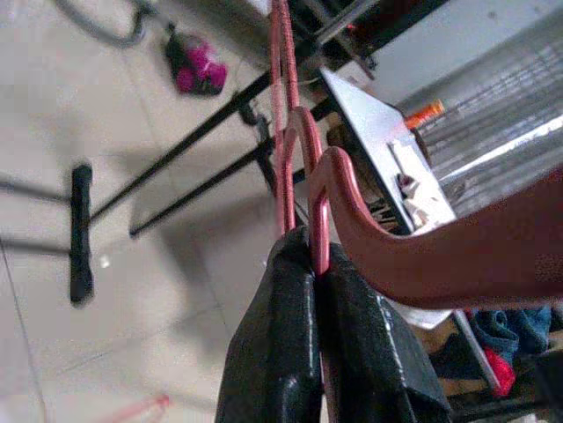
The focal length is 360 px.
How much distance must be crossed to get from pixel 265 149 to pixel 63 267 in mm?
529

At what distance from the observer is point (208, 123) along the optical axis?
0.680m

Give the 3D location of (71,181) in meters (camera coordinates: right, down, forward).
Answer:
(-0.530, -0.070, 0.885)

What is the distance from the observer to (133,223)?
39.15 inches

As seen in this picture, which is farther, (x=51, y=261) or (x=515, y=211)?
(x=51, y=261)

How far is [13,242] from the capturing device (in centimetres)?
73.4

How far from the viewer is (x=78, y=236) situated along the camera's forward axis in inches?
33.14

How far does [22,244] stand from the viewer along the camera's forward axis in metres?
0.746

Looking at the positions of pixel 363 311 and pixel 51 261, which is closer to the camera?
pixel 363 311

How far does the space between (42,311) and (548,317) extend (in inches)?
41.89

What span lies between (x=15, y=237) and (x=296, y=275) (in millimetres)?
876

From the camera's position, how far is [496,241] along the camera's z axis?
0.219 ft

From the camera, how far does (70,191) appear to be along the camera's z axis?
87.2 centimetres

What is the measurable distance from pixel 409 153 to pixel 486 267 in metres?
1.020

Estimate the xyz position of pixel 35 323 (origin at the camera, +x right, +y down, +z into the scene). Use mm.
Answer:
(-503, 231, 718)

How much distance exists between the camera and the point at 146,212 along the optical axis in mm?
1047

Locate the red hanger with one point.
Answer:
[310, 141]

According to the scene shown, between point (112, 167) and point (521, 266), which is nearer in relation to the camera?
point (521, 266)
